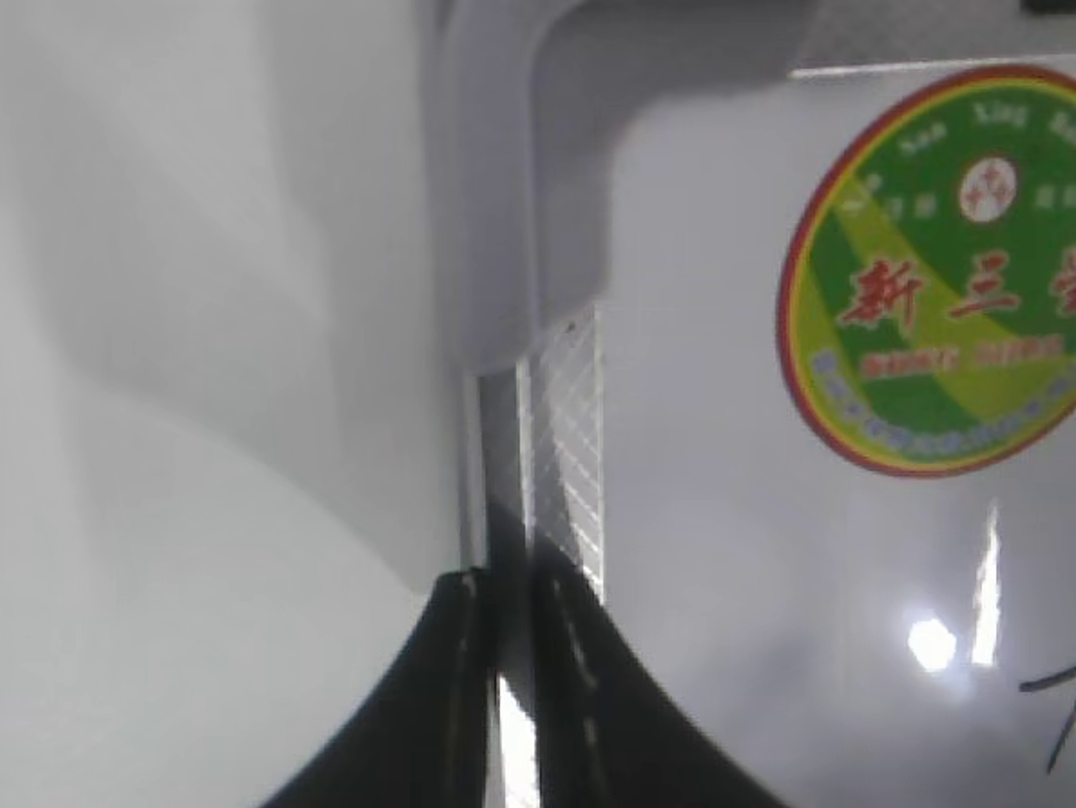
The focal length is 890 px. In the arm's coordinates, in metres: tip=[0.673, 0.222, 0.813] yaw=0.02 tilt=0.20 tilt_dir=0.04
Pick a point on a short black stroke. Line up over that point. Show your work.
Short black stroke: pixel (1049, 683)
Where the gripper would land: (500, 621)
Gap right in the picture: about 0.094 m
Gap up in the picture: about -0.021 m
Picture right, in the arm's axes = (cos(yaw), sin(yaw)) = (cos(0.02), sin(0.02)) = (1.000, 0.020)
Picture up, in the arm's axes = (-sin(yaw), cos(yaw)) = (-0.020, 1.000)
Move = gap right * picture right + gap up * picture up = 0.094 * (1.000, 0.020) + (-0.021) * (-0.020, 1.000) = (0.094, -0.019) m
Target = tip + move = (0.673, 0.222) + (0.094, -0.019) = (0.767, 0.203) m
Distance to move = sqrt(0.094^2 + (-0.019)^2) = 0.096 m
Lined up to begin with (within 0.02 m)? 0.096 >= 0.02, so no
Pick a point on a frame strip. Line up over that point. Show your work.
Frame strip: pixel (569, 417)
Where the gripper would land: (500, 621)
Gap right in the picture: about 0.009 m
Gap up in the picture: about 0.032 m
Picture right, in the arm's axes = (cos(yaw), sin(yaw)) = (cos(0.02), sin(0.02)) = (1.000, 0.020)
Picture up, in the arm's axes = (-sin(yaw), cos(yaw)) = (-0.020, 1.000)
Move = gap right * picture right + gap up * picture up = 0.009 * (1.000, 0.020) + 0.032 * (-0.020, 1.000) = (0.008, 0.032) m
Target = tip + move = (0.673, 0.222) + (0.008, 0.032) = (0.681, 0.254) m
Distance to move = sqrt(0.008^2 + 0.032^2) = 0.033 m
Lined up to begin with (within 0.02 m)? 0.033 >= 0.02, so no
